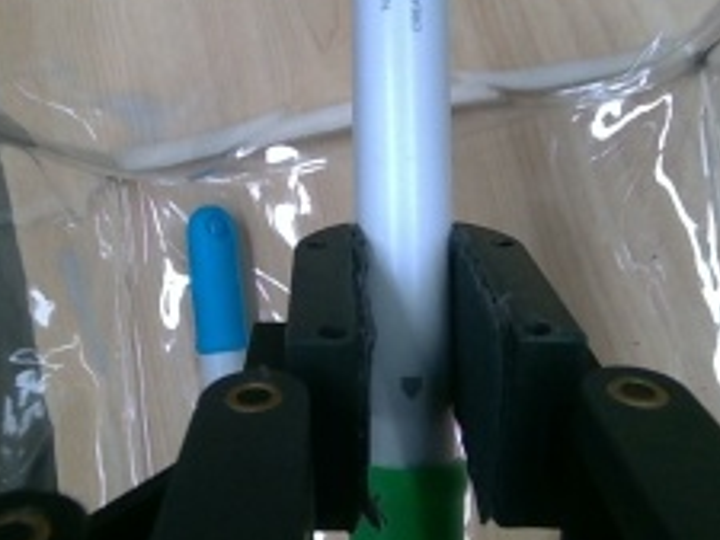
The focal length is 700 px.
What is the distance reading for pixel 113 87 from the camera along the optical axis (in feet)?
0.792

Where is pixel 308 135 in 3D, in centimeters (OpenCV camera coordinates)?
(-1.7, -4.5, 22.9)

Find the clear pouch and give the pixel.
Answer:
(696, 215)

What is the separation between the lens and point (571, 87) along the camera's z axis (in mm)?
224

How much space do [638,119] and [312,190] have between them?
0.108 meters

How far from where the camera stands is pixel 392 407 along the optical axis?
0.105m

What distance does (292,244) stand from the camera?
232mm

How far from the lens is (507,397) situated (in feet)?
0.257

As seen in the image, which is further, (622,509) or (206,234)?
(206,234)

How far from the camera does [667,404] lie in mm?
72

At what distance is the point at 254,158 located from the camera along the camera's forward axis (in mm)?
234

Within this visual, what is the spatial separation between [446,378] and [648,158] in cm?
14.8

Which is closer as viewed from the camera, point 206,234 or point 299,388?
point 299,388

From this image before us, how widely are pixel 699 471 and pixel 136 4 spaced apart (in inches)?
9.43

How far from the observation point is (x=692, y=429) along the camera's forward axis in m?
0.067

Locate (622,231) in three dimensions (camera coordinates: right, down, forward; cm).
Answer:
(8.3, -1.2, 22.1)

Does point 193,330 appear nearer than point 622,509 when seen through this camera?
No

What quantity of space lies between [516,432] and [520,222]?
15.3cm
